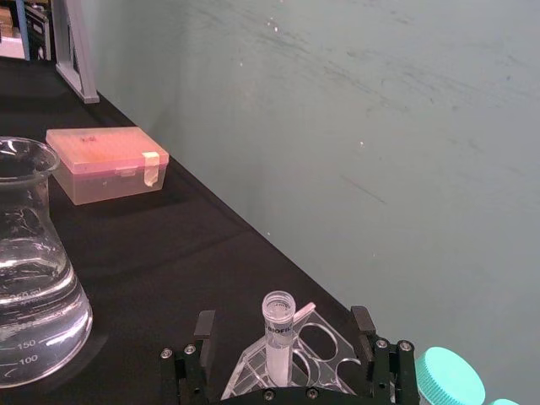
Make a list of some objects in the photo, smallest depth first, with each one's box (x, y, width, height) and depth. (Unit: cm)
1. turquoise cap: [416, 347, 69, 58]; 17.4 cm
2. clear plastic tube: [262, 291, 33, 95]; 18.4 cm
3. glass flask: [0, 137, 92, 252]; 20.9 cm
4. pink pipette tip box: [46, 127, 123, 78]; 36.5 cm

